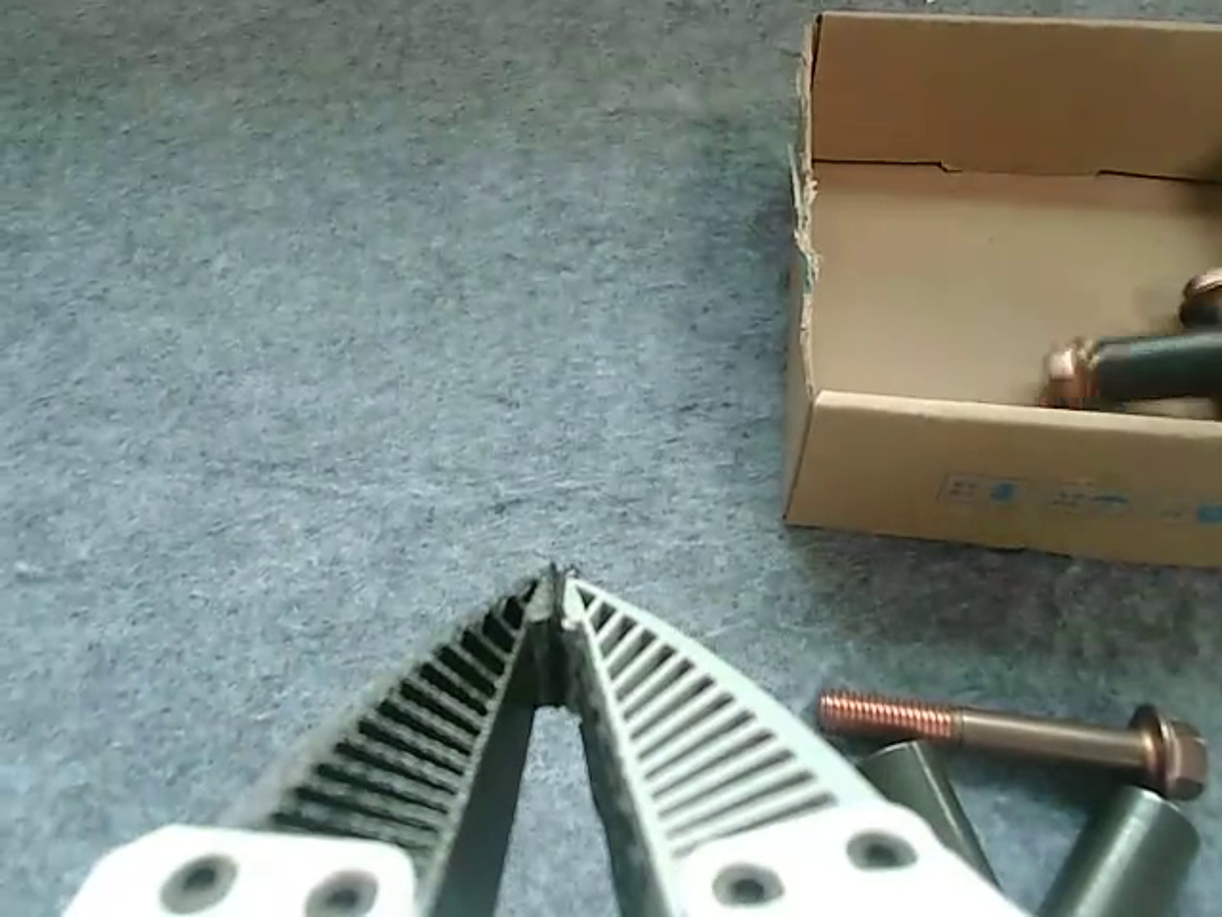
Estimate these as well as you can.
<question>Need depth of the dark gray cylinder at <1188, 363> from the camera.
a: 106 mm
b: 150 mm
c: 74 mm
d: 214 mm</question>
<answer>d</answer>
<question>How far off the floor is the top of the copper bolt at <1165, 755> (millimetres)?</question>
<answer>16 mm</answer>
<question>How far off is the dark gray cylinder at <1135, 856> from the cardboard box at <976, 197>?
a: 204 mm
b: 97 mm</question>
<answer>a</answer>
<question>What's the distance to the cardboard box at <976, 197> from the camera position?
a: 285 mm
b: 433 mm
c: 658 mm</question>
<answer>a</answer>
